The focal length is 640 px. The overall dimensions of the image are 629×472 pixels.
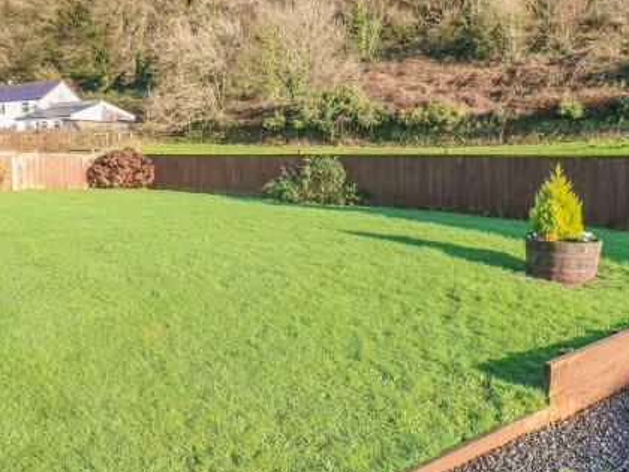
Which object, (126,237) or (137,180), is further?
(137,180)

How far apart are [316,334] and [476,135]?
21995 millimetres

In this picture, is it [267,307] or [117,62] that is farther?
[117,62]

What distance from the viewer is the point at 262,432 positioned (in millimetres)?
3659

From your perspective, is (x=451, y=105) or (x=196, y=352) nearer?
(x=196, y=352)

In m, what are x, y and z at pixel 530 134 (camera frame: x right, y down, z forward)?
(8.27, -3.89, 23.91)

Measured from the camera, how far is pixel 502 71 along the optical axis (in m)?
30.4

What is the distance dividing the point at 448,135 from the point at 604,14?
12618mm

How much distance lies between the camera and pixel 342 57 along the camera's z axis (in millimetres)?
34556

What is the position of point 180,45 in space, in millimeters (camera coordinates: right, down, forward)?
(-7168, -10228, 35070)

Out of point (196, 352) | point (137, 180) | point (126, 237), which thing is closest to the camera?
point (196, 352)

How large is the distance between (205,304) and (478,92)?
25.8 metres

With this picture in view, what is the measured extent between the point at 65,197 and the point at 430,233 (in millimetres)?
13187

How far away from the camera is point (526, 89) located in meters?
27.8

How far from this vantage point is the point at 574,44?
30.3 m

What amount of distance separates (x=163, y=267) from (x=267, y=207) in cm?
702

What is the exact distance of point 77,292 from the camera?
621cm

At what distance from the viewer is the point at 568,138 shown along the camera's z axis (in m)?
22.6

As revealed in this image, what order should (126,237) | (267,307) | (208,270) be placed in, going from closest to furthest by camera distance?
(267,307)
(208,270)
(126,237)

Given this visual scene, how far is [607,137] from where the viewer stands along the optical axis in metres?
21.3

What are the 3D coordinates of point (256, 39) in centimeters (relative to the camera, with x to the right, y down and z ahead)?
(-305, -1053, 3472)

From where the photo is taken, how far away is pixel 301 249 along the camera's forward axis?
323 inches

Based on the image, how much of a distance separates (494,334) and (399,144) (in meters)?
22.3
